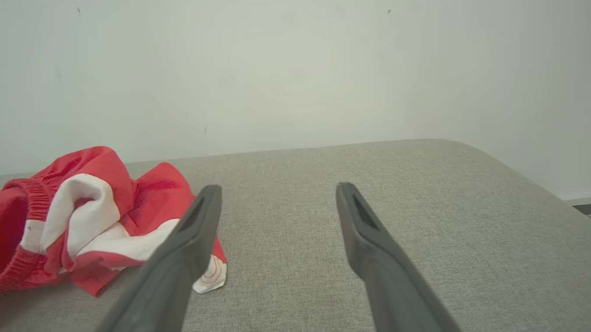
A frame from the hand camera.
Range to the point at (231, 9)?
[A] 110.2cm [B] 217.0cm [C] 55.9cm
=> C
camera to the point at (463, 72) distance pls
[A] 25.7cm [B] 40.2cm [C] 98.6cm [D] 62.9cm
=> D
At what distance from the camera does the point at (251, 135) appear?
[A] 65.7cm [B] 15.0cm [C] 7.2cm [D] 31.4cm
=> A
